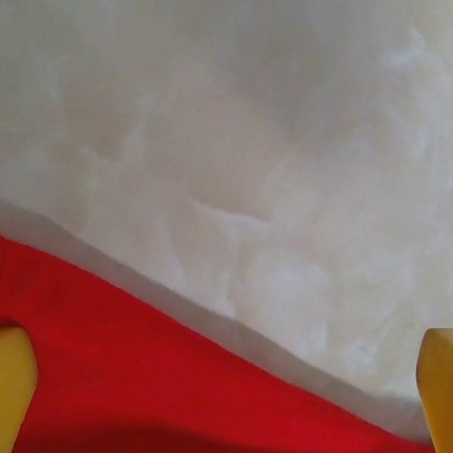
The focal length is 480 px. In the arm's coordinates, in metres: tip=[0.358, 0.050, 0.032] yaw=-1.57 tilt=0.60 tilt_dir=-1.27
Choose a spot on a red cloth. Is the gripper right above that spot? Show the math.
Red cloth: at (136, 391)
Spot straight below the gripper: (173, 304)
Error right in the image ≈ -0.011 m
Error up in the image ≈ -0.019 m
Image right, in the arm's axes = (cos(yaw), sin(yaw)) = (cos(-1.57), sin(-1.57)) = (0.001, -1.000)
Image up, in the arm's axes = (-sin(yaw), cos(yaw)) = (1.000, 0.001)
Move = error right × image right + error up × image up = -0.011 × (0.001, -1.000) + (-0.019) × (1.000, 0.001) = (-0.019, 0.011) m
Target = tip + move = (0.358, 0.050) + (-0.019, 0.011) = (0.339, 0.061) m
Distance to move = √((-0.019)² + 0.011²) = 0.022 m
Lined up (within 0.02 m)? 0.022 ≥ 0.02, so no
